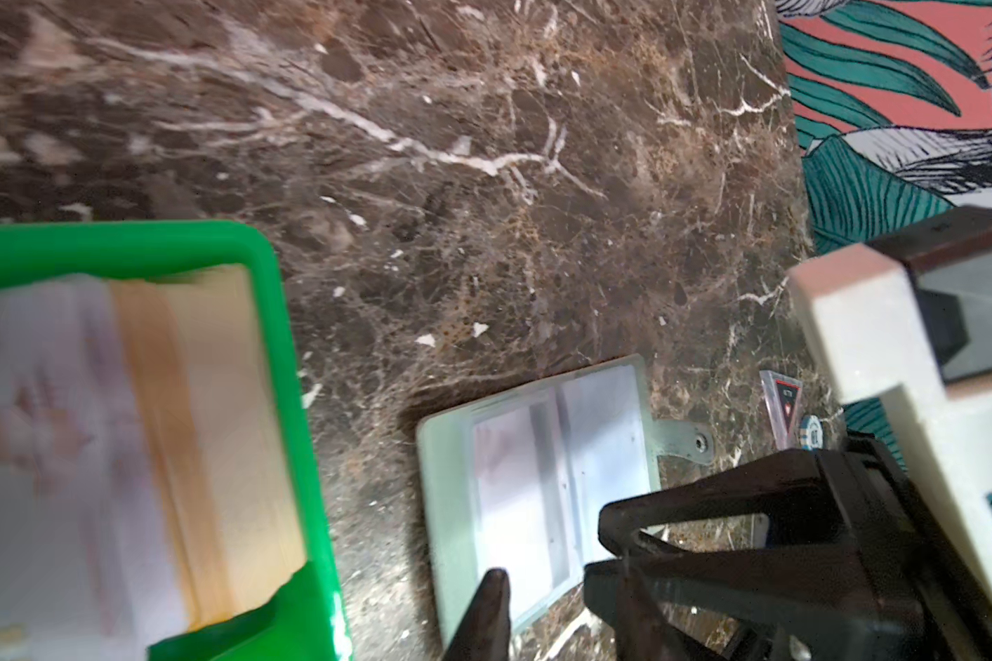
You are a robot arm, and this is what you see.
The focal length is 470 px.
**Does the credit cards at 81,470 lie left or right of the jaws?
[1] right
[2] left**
2

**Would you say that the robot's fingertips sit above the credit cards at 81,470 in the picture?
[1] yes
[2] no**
2

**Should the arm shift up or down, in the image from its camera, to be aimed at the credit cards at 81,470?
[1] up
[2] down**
1

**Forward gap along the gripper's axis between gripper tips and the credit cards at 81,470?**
2.3 cm

